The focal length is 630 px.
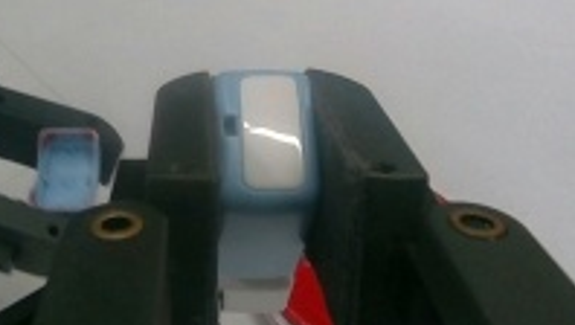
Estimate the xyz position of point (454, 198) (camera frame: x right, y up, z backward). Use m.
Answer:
(0.065, -0.013, -0.266)

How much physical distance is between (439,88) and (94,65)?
18.5cm

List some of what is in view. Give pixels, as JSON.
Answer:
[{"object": "pale window", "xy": [262, 140]}]

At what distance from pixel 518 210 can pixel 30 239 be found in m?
0.18

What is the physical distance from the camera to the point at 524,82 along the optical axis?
1.014 ft

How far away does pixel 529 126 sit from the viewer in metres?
0.29

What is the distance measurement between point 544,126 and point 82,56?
0.791 feet

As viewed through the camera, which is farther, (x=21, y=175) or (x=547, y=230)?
(x=21, y=175)

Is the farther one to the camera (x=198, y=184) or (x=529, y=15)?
(x=529, y=15)

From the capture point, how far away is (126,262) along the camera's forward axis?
6.3 cm

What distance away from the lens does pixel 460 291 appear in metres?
0.07

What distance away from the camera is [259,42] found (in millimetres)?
348

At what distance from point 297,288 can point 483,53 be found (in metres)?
0.17

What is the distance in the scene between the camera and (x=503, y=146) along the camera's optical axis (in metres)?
0.28

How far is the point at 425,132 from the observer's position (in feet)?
0.96

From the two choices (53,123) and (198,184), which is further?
(53,123)

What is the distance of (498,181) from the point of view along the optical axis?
271 mm

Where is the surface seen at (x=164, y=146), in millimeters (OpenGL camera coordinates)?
(-16, 2, -79)
